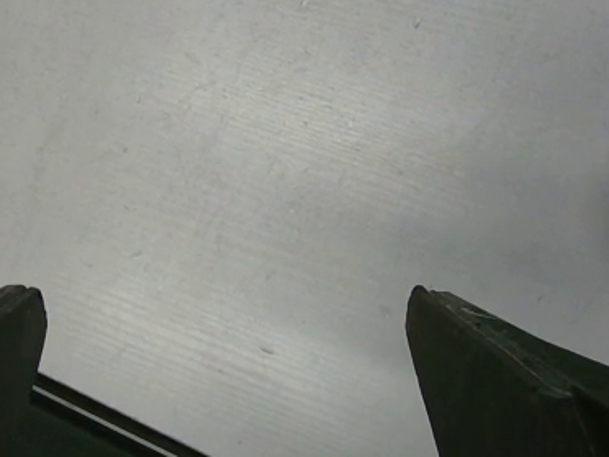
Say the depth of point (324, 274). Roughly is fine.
0.30 m
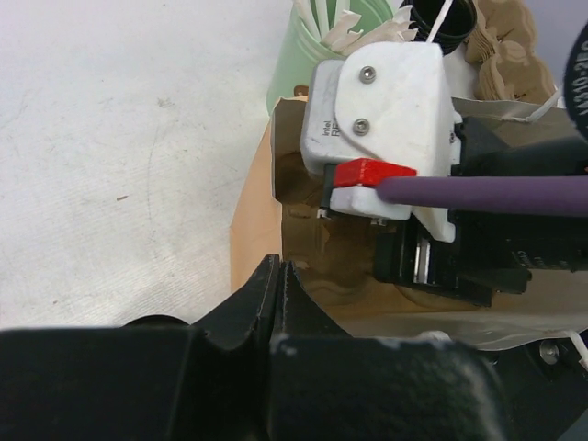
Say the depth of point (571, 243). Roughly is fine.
0.13 m
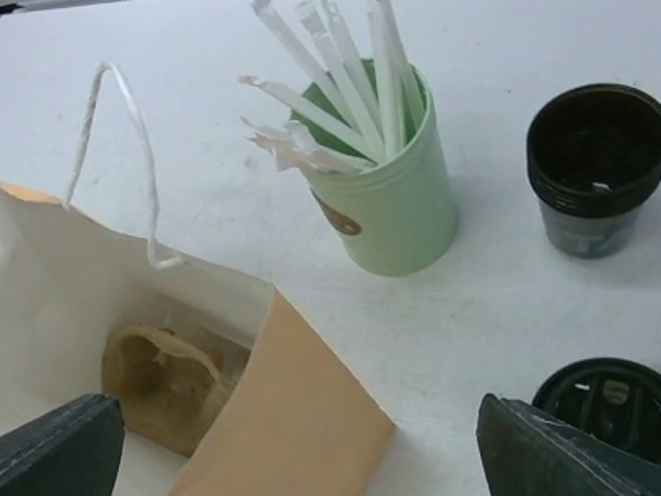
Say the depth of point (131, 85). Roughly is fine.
0.79 m
